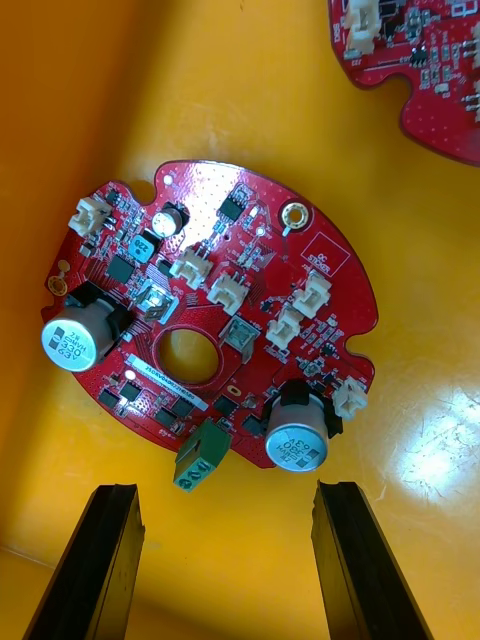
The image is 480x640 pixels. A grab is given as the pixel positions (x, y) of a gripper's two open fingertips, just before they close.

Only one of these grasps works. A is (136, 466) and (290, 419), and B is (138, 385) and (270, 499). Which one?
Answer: B

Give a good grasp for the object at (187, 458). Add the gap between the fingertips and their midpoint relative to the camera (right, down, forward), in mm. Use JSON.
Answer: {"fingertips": [[165, 415], [238, 478]], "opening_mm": 32, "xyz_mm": [-9, 43, 122]}

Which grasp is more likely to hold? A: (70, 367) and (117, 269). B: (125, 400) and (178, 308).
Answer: A

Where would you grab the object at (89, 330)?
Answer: [[74, 388], [122, 241]]

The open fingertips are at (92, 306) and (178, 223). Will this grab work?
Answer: No

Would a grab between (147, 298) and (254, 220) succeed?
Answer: Yes

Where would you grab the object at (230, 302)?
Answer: [[184, 316], [242, 234]]

